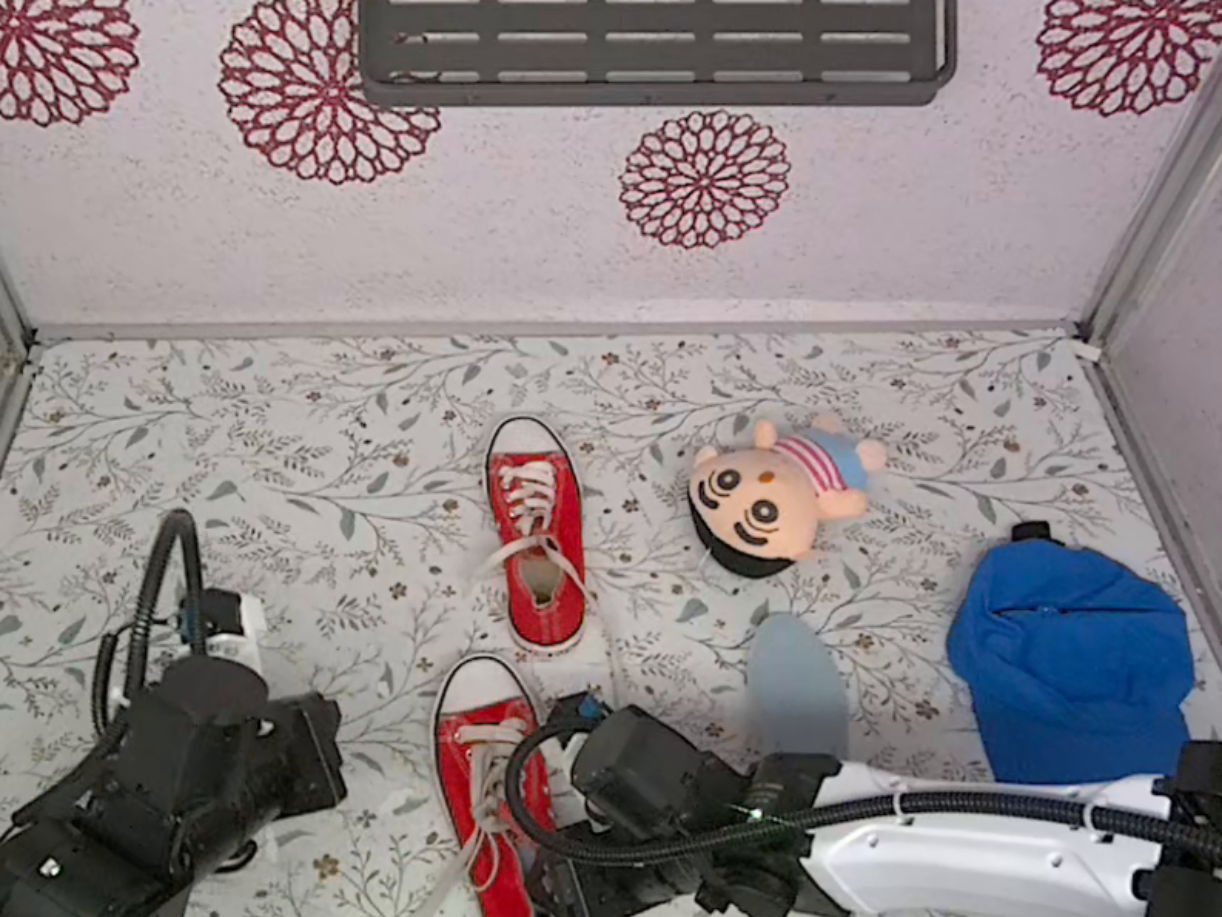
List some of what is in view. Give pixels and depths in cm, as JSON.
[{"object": "cartoon boy plush doll", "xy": [758, 504], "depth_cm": 98.7}]
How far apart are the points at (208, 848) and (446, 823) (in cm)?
30.3
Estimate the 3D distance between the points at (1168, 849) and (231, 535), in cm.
80.3
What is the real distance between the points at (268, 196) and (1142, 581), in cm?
89.8
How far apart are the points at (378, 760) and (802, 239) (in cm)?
68.6
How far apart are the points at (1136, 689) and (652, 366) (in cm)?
53.7
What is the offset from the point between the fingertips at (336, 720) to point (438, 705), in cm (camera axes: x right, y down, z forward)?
6.3, 1.9, 12.9
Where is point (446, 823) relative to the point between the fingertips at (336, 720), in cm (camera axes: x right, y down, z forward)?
7.1, 10.0, 8.5
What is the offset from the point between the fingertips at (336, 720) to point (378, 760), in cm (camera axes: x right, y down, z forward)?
1.3, 6.6, 13.7
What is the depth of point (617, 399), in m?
1.181
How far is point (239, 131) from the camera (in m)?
1.088
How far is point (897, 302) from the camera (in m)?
1.273
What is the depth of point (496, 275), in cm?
123.8
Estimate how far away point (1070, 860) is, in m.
0.492
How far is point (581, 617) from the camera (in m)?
0.991
